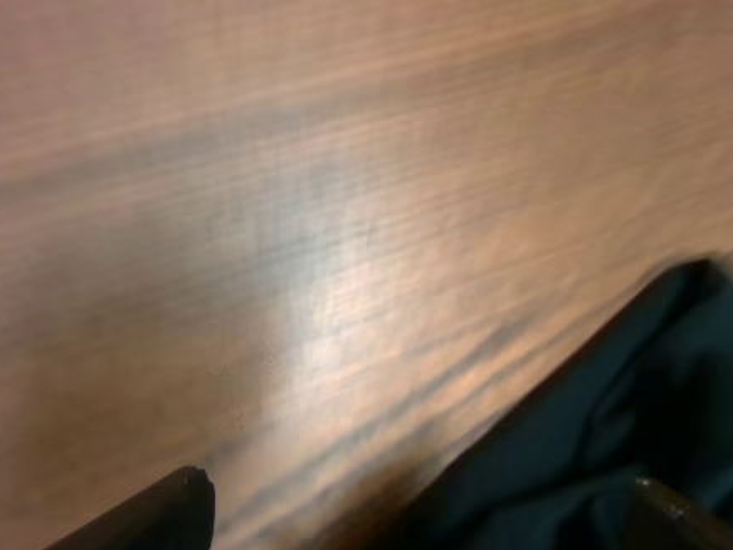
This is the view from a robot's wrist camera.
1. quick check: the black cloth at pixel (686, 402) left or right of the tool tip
Right, as far as I can tell.
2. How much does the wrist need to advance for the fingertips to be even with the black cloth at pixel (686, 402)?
0.095 m along the approach axis.
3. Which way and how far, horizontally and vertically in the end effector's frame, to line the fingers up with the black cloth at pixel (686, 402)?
The gripper should go 0.099 m right and 0.049 m down.
